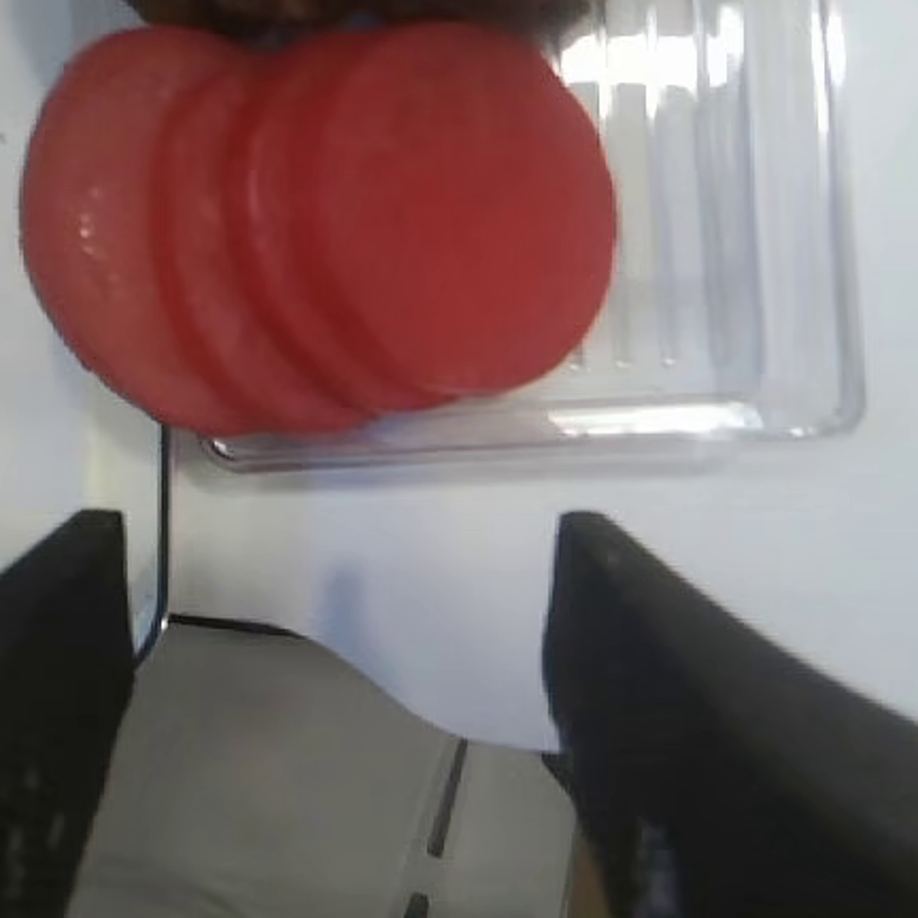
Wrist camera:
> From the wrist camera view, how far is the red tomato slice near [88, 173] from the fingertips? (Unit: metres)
0.104
